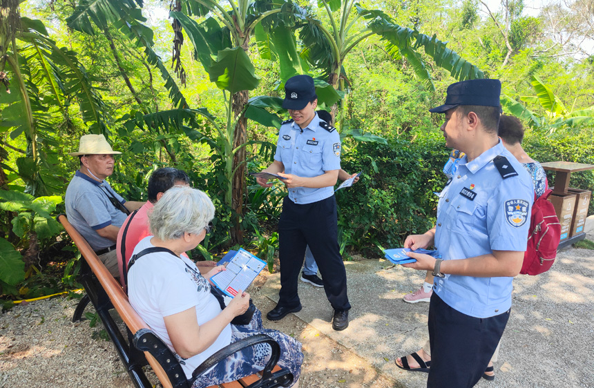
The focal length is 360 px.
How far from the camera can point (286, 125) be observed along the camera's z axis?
11.4 feet

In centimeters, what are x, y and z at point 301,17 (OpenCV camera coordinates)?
(6, -219, 448)

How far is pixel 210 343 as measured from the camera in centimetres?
178

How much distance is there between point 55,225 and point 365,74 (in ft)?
36.0

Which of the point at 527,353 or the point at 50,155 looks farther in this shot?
the point at 50,155

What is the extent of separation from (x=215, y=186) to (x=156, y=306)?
134 inches

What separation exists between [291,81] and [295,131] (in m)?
0.46

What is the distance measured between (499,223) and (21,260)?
4.00 meters

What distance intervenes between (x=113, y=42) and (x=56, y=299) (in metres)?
3.79

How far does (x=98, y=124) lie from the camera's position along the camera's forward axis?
4.33 metres

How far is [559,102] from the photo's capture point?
41.1ft

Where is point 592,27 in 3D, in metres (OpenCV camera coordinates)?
(20.45, -11.55, 25.00)

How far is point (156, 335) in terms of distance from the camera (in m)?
1.69

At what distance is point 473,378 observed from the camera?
1833 millimetres

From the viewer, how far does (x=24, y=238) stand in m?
4.01

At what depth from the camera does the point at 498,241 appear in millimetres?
1584

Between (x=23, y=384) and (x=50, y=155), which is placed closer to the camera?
(x=23, y=384)

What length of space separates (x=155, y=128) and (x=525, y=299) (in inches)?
195

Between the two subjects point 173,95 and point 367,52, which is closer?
point 173,95

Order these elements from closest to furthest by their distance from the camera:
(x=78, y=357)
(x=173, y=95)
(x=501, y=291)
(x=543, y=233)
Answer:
(x=501, y=291) < (x=543, y=233) < (x=78, y=357) < (x=173, y=95)

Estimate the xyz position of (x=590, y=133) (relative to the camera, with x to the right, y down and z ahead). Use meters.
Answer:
(7.62, -1.57, 9.36)

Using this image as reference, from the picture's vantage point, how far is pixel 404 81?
14.1 meters

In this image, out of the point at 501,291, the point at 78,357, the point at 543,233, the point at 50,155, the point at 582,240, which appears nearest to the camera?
the point at 501,291
